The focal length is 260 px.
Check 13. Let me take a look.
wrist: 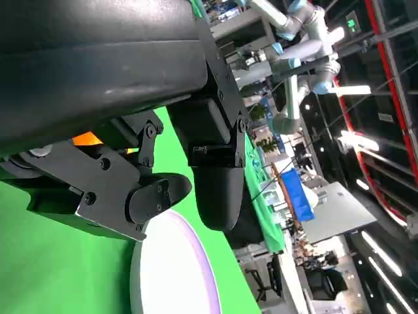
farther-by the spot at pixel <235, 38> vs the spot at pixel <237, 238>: 5.343 metres
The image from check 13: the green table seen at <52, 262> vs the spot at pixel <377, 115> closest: the green table seen at <52, 262>
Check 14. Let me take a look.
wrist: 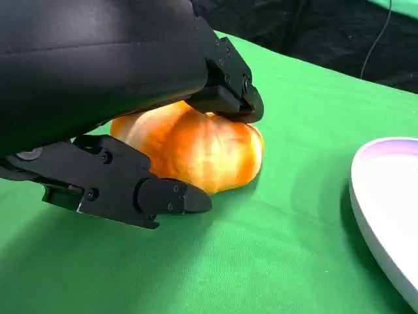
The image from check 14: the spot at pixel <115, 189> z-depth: 0.090 metres
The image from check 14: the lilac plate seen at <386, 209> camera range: 0.183 metres
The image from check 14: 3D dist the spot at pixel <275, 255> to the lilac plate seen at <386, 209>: 0.098 metres
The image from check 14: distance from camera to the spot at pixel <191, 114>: 0.144 metres
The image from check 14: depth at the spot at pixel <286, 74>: 0.377 metres
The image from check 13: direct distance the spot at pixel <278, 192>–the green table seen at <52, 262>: 1.016 metres
